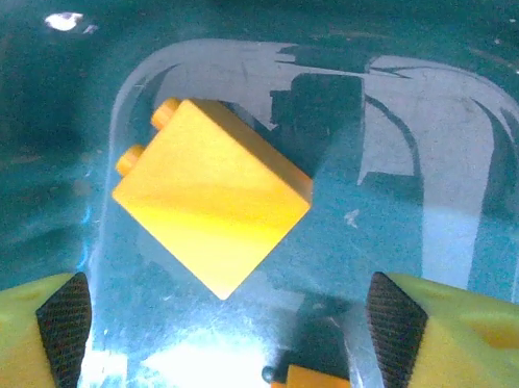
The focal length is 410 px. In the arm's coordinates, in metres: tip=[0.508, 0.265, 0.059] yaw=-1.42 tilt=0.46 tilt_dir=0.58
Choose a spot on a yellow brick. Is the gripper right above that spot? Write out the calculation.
Yellow brick: pixel (211, 189)
Where the gripper would land: (232, 284)
Offset right in the picture: about -0.005 m
Offset up in the picture: about 0.023 m
Picture right, in the arm's axes = (cos(yaw), sin(yaw)) = (cos(-1.42), sin(-1.42)) = (0.150, -0.989)
Picture up, in the arm's axes = (-sin(yaw), cos(yaw)) = (0.989, 0.150)
Move = offset right * picture right + offset up * picture up = -0.005 * (0.150, -0.989) + 0.023 * (0.989, 0.150) = (0.022, 0.008) m
Target = tip + move = (0.508, 0.265) + (0.022, 0.008) = (0.530, 0.273) m
Distance to move = sqrt(0.022^2 + 0.008^2) = 0.023 m
Lined up (within 0.02 m)? 0.023 >= 0.02, so no
